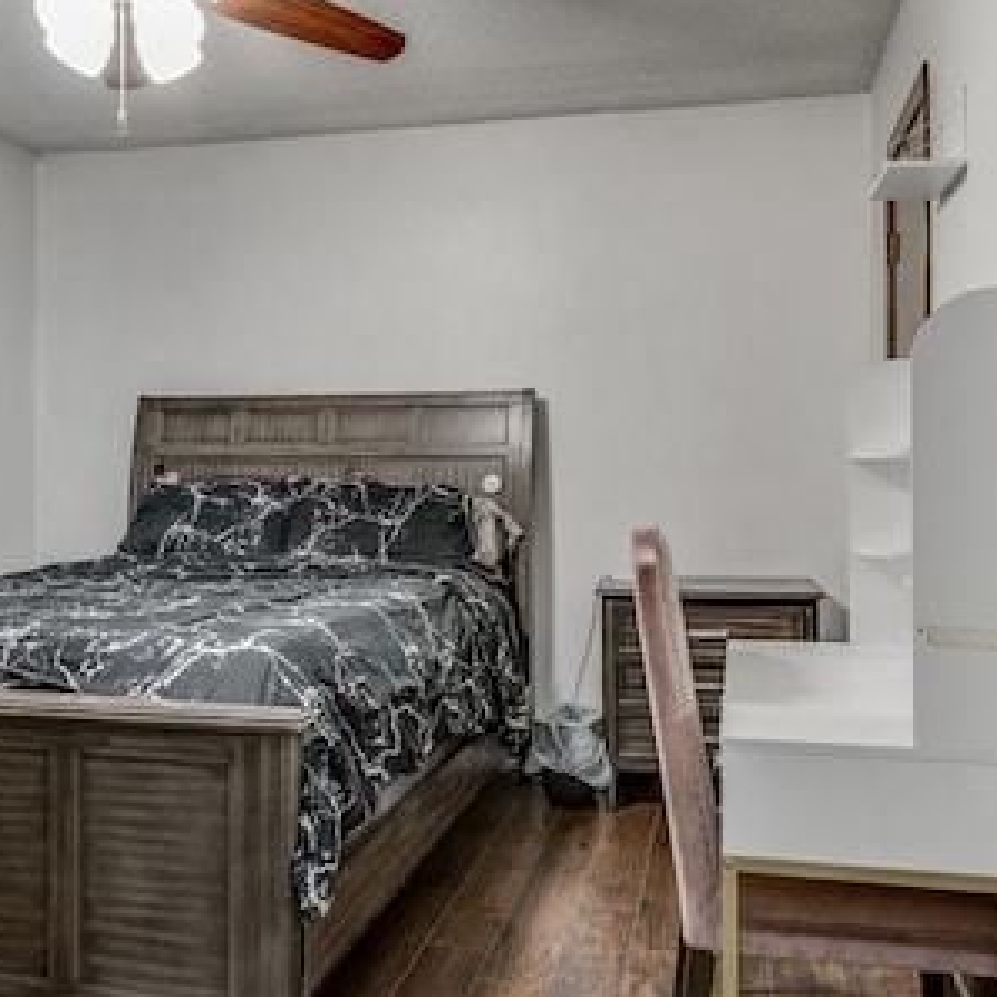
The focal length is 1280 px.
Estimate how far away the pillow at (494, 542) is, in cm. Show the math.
Opposite edges: (498, 497), (498, 577)
True size ≈ 28.0 cm
Size in the image = 577 - 497 = 80 px
Depth = focal length × true size / size in the image = 1280 × 28.0 / 80 = 448.0 cm
